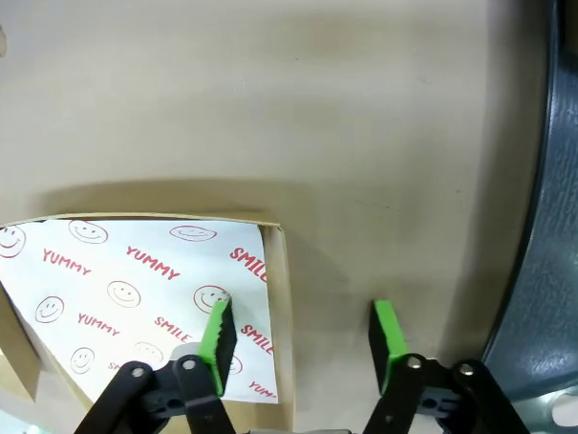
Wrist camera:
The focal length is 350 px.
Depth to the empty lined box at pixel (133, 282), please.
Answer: 14.9 cm
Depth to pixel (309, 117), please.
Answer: 12.0 cm
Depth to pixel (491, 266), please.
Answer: 13.8 cm
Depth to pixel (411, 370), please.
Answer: 9.7 cm
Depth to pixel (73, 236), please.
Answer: 12.9 cm
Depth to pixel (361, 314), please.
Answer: 15.3 cm
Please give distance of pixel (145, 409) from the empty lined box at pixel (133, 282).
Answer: 7.2 cm
